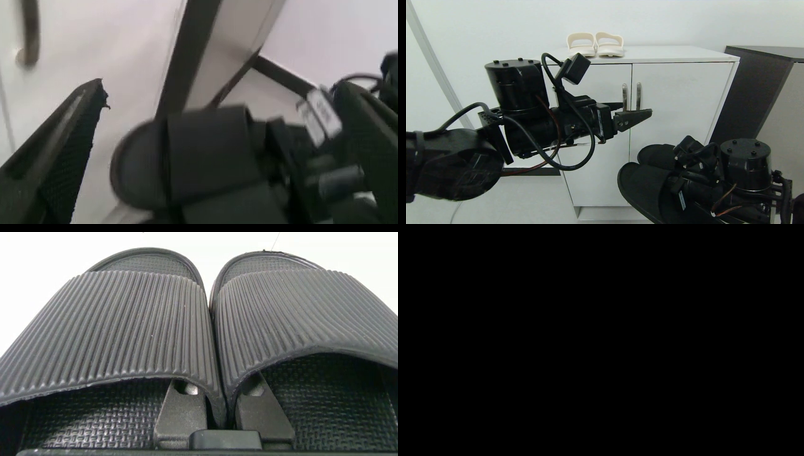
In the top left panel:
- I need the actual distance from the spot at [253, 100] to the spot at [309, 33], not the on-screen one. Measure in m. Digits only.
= 0.38
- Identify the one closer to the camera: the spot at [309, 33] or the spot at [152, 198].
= spot at [152, 198]
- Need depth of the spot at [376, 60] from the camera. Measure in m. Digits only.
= 1.26
